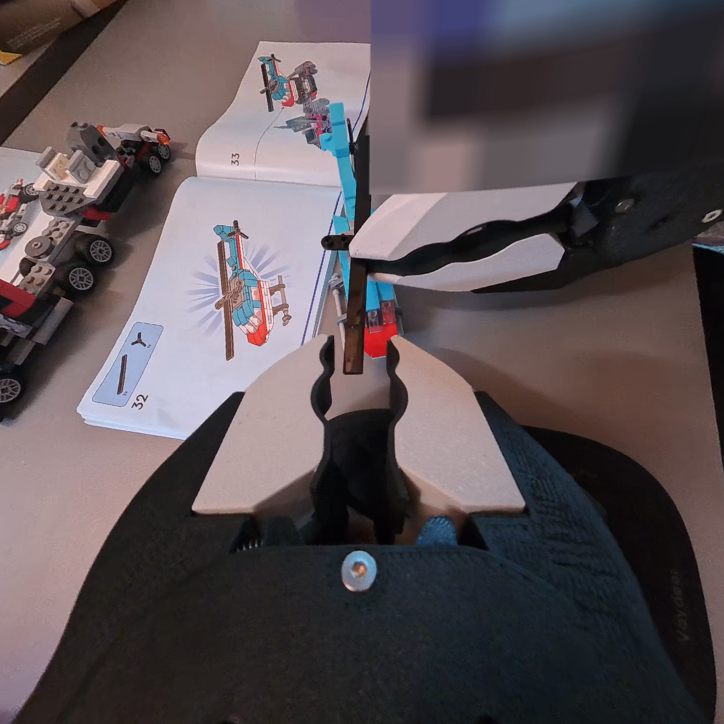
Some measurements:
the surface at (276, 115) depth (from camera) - 26.5 centimeters
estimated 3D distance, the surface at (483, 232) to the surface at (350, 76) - 26.0 centimeters
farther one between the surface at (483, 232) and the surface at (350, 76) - the surface at (350, 76)
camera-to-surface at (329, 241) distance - 14.7 centimeters
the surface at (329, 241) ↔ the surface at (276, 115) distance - 20.4 centimeters
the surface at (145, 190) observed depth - 24.6 centimeters
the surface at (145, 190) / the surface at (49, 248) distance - 8.8 centimeters
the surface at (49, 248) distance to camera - 19.4 centimeters
